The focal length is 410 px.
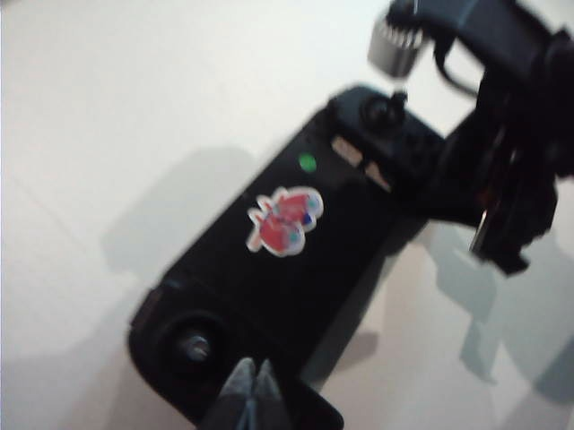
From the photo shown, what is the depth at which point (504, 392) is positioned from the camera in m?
0.262

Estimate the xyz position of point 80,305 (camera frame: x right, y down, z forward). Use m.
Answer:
(-0.108, 0.045, 0.206)

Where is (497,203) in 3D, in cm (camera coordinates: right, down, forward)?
(9.7, -0.6, 19.5)

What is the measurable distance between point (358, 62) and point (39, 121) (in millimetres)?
225

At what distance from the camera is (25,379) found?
0.188 metres

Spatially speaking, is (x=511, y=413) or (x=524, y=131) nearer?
(x=524, y=131)

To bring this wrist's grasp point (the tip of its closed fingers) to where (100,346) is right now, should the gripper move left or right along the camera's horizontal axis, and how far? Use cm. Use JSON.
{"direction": "left", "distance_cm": 8.7}

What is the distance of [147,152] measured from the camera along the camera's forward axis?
9.61 inches

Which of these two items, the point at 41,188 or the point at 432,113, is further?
the point at 432,113

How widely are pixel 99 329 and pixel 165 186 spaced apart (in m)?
0.085

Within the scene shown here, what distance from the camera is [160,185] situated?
23.9 centimetres

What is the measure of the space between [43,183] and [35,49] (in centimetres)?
8.7

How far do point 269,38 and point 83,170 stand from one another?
0.163 m

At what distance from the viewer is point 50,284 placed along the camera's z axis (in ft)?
0.673

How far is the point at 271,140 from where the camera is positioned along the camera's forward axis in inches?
10.77

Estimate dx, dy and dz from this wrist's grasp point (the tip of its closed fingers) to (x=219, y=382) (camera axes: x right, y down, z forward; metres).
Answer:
(-0.024, 0.035, 0.084)

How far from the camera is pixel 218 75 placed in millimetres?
278

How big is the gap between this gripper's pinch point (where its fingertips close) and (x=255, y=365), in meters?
0.095

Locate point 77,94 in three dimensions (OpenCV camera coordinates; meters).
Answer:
(-0.128, -0.072, 0.242)

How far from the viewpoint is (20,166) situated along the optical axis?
8.61 inches

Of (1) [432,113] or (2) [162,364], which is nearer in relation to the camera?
(2) [162,364]

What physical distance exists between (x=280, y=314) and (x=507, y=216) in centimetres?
11.7

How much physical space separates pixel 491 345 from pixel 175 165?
235 mm

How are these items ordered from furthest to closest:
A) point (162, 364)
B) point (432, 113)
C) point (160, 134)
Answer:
1. point (432, 113)
2. point (160, 134)
3. point (162, 364)

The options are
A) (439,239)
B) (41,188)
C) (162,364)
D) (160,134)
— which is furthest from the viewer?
(439,239)

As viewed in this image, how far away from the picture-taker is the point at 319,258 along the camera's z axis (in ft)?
0.732

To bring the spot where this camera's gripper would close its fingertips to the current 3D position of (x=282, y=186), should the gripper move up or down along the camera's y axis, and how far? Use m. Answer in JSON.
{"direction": "up", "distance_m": 0.055}
